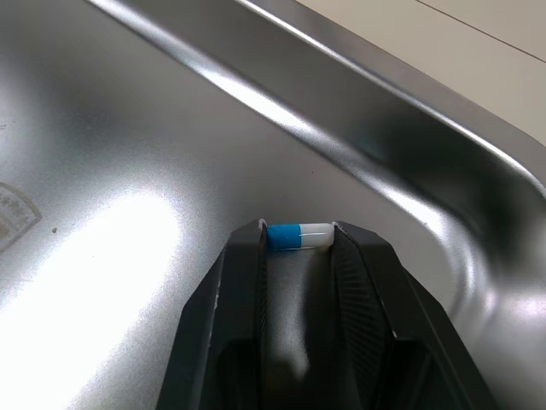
[request] So how far is the surface at (157, 374) from the surface at (197, 43), in millimeters? Tell me briefly.
[reply] Best guess: 119 mm.
[request] So how far is the blue-white capsule located at (299, 237) from the surface at (513, 179), in millimeters? Tell me briefly.
[reply] Best guess: 60 mm.
[request] So how far is the surface at (152, 344) from the surface at (389, 111), in millimeters? Tell me briefly.
[reply] Best guess: 97 mm.
[request] So how far is the surface at (84, 310) from the surface at (52, 238), in millimeters? Tell me briefly.
[reply] Best guess: 26 mm.
[request] Distance of the surface at (197, 43) from camera < 78 mm? Reply YES or NO.
[reply] NO
[request] Compute the depth of the blue-white capsule located at (299, 237) in camera coordinates. In millimeters, please. Tell me briefly.
[reply] About 94 mm.
[request] What's the depth to the surface at (513, 179), in millimeters? Tell me briefly.
[reply] Somewhere near 88 mm.
[request] What is the distance between the camera and the surface at (52, 238), in millimeters? Tell me briefly.
[reply] It's 101 mm away.
